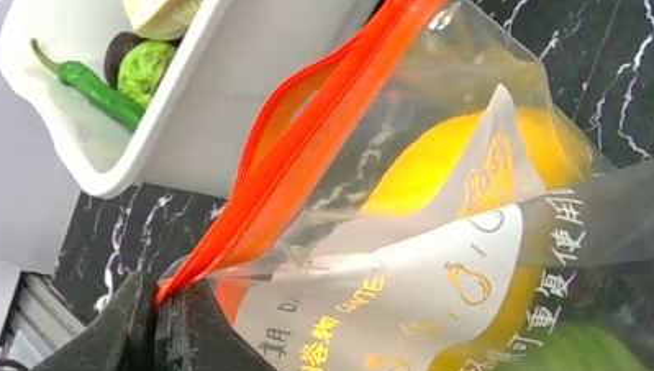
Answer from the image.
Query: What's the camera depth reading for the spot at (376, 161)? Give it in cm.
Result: ~16.8 cm
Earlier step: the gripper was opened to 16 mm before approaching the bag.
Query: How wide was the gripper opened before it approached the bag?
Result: The gripper was opened to 16 mm.
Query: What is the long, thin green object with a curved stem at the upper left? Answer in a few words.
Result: A green chili pepper
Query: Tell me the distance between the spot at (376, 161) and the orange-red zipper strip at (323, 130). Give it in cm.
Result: ~1.7 cm
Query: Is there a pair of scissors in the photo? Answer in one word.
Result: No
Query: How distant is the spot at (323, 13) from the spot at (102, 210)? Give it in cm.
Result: ~35.8 cm
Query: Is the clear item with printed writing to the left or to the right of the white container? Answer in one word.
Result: Right
